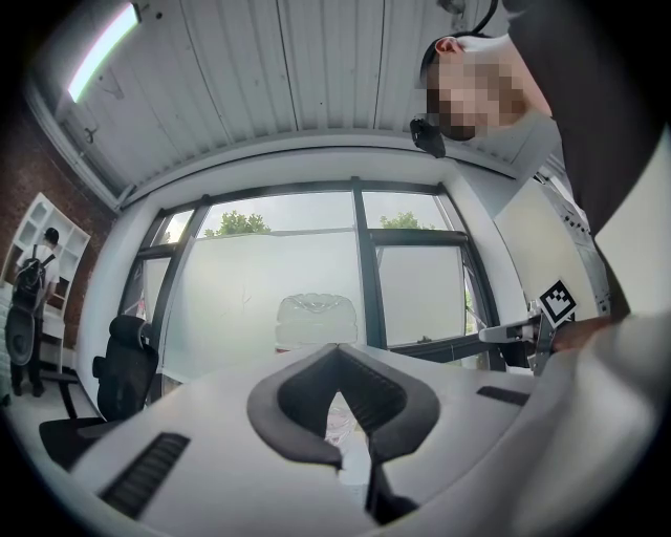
Operator: How far off is pixel (456, 189) from whoever took this picture? [inches] No need to be exact.
Robot: 46in
Operator: How far off is pixel (430, 319) from whoever took this picture? [inches] No need to be exact.
Robot: 39in
Operator: How far off is pixel (474, 222) from whoever took this picture? [inches] No need to be exact.
Robot: 40in
Operator: How far off is pixel (287, 181) from whoever took this picture? [inches] No need to be exact.
Robot: 55in
Operator: How far off is pixel (211, 271) from whoever took this picture? [inches] No need to be exact.
Robot: 44in
Operator: How far off is pixel (385, 280) from whoever took this picture? [inches] No need to be exact.
Robot: 42in
